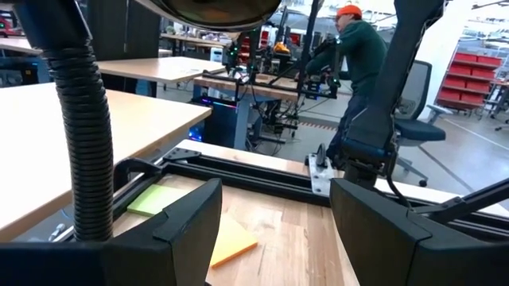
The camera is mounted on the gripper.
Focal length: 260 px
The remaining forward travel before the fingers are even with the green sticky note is 269 millimeters.
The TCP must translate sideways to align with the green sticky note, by 168 millimeters to the left.
